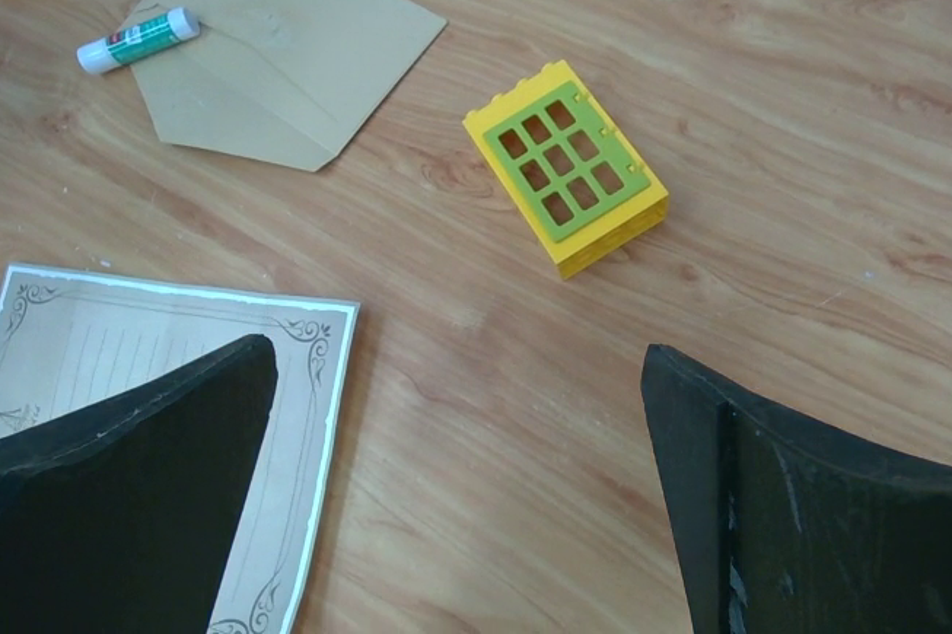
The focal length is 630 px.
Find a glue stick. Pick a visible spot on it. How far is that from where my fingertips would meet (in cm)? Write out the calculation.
Where the fingertips would meet: at (455, 356), depth ≈ 14.9 cm
Glue stick: at (166, 29), depth ≈ 42.0 cm
Forward = object depth - fingertip depth = 42.0 - 14.9 = 27.1 cm
Right of the fingertips ≈ -20.6 cm
Down from the fingertips ≈ -18.8 cm
Total distance = √(forward² + right² + down²) = √(27.1² + (-20.6)² + (-18.8)²) = 38.9 cm
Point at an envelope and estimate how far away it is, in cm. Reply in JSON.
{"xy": [266, 91], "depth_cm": 40.5}
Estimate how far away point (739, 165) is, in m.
0.329
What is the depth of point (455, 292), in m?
0.342
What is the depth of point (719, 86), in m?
0.343
